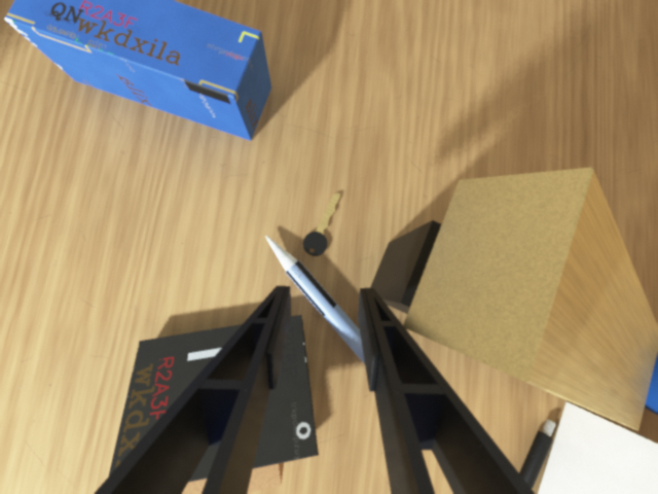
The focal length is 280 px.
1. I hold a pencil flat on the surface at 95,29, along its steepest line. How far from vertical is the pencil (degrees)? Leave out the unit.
90
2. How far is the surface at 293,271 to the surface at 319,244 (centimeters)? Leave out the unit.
2.9
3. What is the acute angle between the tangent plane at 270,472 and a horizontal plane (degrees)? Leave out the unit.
0
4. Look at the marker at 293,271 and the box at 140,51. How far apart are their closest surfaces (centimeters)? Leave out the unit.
7.6
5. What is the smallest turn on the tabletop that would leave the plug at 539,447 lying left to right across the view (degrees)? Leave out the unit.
59
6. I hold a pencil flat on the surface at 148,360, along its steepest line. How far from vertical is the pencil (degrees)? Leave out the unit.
61
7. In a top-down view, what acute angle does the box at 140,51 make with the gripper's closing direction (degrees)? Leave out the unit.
16
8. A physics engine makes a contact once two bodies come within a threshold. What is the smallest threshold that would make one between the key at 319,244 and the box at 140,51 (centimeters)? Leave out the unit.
7.6
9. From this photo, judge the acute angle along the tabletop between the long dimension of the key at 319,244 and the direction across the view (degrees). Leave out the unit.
74
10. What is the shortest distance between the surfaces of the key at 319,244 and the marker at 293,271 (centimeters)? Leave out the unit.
0.8
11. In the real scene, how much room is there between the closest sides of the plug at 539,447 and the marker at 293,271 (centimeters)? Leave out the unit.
10.9
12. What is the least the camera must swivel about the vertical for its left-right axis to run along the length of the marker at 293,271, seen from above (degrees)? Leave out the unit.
49
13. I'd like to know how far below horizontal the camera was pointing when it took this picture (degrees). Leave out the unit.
81
